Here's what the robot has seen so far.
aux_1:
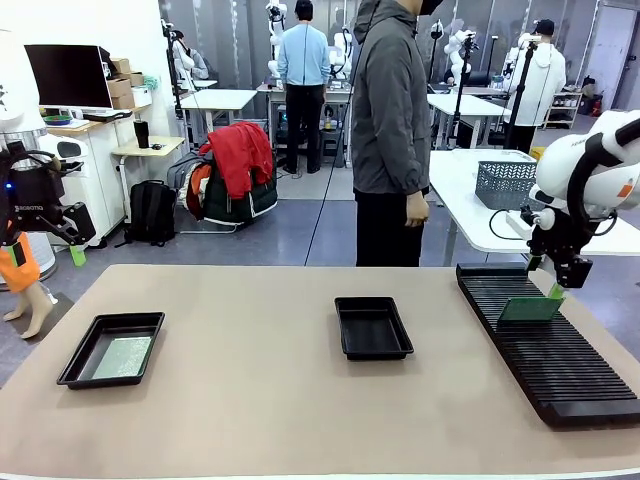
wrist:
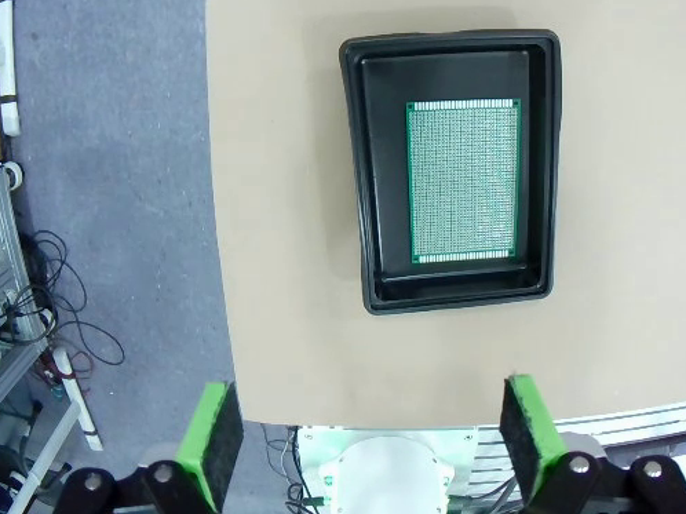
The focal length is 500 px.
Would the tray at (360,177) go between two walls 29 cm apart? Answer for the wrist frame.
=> Yes
